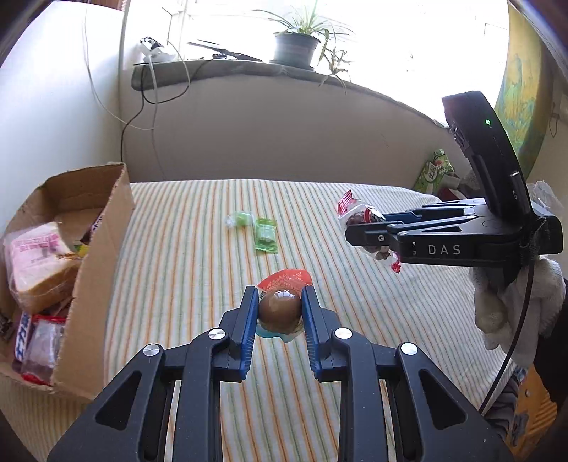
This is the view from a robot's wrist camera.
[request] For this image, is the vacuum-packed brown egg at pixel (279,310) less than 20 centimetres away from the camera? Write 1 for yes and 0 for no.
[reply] 1
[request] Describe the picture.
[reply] Two black grippers, one held by a gloved hand, reach over a striped tabletop with small packaged items and a box of wrapped goods, in front of a bright window with a potted plant.
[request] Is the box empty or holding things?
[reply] It is holding several wrapped items.
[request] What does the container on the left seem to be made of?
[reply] It seems to be made of cardboard.
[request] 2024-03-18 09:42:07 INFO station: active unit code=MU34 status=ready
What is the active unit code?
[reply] MU34
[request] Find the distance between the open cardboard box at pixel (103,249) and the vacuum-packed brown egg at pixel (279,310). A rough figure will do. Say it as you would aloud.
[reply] Sixteen centimetres
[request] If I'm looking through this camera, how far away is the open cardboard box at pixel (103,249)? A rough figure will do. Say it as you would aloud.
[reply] Fifteen centimetres
